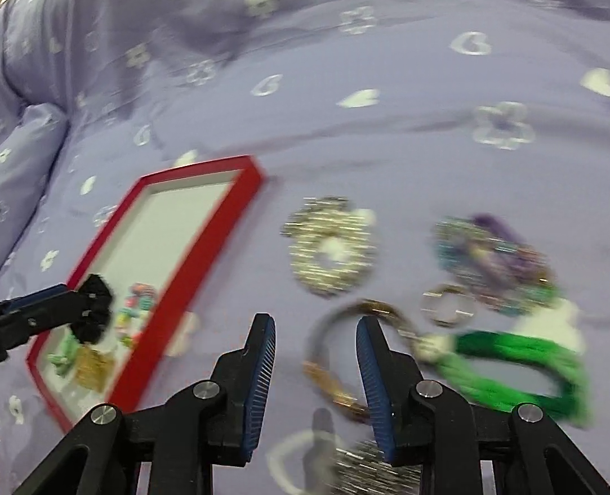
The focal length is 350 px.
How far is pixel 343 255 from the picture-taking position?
0.746ft

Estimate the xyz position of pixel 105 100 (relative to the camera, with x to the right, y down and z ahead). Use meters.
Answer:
(-0.388, -0.279, 0.546)

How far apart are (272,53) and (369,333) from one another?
0.427 metres

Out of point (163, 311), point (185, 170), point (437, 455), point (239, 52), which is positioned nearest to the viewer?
point (437, 455)

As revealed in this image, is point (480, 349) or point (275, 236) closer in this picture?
point (480, 349)

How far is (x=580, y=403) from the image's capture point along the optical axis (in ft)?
0.349

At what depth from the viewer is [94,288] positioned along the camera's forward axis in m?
0.321

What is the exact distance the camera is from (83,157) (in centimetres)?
58.1

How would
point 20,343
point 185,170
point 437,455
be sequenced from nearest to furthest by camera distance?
1. point 437,455
2. point 20,343
3. point 185,170

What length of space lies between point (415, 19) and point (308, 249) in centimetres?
30.9

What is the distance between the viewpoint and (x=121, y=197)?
17.50 inches

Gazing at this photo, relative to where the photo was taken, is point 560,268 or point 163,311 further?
point 163,311

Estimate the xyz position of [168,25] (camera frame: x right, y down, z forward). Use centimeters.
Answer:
(-21.6, -34.5, 43.1)

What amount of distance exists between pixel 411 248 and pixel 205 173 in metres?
0.240

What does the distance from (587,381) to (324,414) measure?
0.450 ft

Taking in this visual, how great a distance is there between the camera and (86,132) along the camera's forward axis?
23.62 inches

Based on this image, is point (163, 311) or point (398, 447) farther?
point (163, 311)

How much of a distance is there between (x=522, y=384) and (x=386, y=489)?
0.081 meters

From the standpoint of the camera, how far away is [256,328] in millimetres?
112

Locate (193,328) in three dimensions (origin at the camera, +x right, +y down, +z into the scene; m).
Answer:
(-0.082, 0.060, 0.242)

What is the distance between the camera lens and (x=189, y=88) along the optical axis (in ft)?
1.525

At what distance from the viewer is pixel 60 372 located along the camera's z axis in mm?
277

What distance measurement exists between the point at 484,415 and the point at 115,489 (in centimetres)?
8.7
